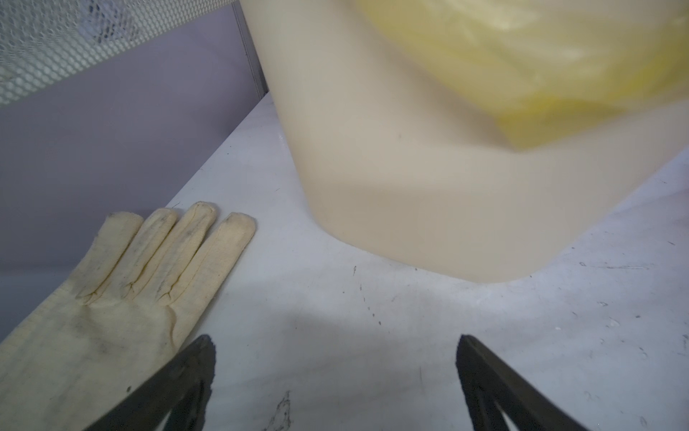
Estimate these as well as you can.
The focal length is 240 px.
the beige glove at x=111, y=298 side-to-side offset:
Left 16.3 cm.
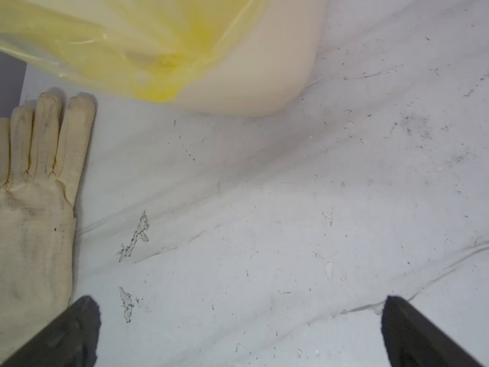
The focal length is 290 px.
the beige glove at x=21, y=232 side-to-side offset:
Left 21.6 cm.
